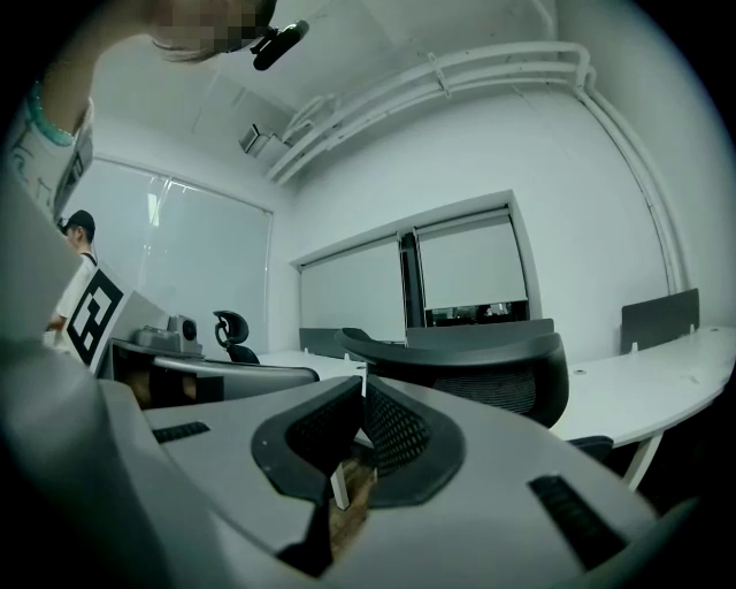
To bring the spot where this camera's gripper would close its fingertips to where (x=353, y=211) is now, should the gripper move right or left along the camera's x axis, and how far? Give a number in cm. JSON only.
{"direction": "left", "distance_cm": 11.0}

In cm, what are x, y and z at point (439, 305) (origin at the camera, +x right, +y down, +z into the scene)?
(49.9, 9.3, 114.5)

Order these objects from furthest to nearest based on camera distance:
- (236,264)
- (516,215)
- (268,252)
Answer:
1. (268,252)
2. (236,264)
3. (516,215)

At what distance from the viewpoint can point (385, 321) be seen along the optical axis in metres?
1.317

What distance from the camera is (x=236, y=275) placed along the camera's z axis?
1438 millimetres

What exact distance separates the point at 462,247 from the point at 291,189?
212.9 cm

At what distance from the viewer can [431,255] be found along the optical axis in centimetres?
120.1

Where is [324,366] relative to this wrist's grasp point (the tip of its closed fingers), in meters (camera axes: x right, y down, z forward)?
(-0.287, 0.464, 1.032)

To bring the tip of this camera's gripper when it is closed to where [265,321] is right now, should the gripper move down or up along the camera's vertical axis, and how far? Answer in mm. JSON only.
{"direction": "down", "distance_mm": 249}

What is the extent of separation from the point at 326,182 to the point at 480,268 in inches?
67.86

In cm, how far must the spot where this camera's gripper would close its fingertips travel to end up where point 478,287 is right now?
116.1

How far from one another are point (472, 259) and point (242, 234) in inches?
80.79

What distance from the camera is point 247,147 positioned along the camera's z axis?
1412mm

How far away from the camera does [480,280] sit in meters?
1.008

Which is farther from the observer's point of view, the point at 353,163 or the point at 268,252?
the point at 268,252

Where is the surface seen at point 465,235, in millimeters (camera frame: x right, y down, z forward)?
(672, -390, 1076)

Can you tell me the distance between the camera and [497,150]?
0.789 m

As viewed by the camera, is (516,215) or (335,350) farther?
(335,350)

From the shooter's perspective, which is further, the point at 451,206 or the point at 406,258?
the point at 406,258

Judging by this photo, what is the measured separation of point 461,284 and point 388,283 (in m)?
0.533

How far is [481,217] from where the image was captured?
0.999 metres

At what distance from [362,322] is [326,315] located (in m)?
0.448

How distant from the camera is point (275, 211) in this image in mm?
1803

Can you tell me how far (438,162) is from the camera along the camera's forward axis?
1.023 meters

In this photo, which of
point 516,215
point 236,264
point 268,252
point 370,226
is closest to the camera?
point 516,215

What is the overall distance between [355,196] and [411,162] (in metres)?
0.542

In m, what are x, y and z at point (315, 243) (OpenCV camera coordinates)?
(-0.514, -0.486, 1.668)
